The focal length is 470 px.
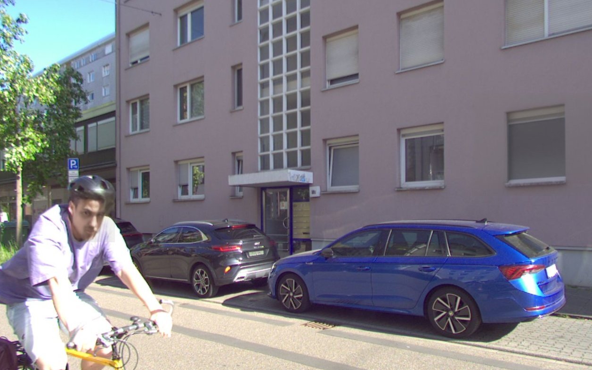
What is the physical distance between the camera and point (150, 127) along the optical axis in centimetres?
1834

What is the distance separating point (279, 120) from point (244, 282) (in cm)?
733

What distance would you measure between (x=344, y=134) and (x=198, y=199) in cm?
654

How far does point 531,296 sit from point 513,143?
5.34 meters

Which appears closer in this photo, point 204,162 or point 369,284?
point 369,284

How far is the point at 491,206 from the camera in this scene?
9982 mm

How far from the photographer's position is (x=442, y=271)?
605 centimetres

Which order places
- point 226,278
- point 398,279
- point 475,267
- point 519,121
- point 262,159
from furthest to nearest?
point 262,159 → point 519,121 → point 226,278 → point 398,279 → point 475,267

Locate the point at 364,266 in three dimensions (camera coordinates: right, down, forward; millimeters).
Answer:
(990, 1144, 6814)

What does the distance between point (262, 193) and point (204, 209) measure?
8.72ft

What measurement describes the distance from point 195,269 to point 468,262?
5513 mm

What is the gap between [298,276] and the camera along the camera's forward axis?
7.70m

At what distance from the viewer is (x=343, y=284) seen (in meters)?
7.03

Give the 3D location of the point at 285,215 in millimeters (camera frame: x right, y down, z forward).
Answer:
(-342, 993, 15524)

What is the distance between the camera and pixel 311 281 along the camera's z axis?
738cm

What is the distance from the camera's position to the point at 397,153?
1148 centimetres

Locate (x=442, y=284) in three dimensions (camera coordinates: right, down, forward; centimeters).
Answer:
(189, 124, 604)

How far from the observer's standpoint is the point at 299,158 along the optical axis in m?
13.5

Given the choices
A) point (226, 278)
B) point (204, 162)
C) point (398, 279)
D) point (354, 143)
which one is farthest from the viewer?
point (204, 162)

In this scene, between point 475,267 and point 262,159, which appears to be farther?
point 262,159

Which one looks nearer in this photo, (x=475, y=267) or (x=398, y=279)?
(x=475, y=267)

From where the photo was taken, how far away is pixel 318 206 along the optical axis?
1292 cm

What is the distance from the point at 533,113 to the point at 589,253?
2.85 metres
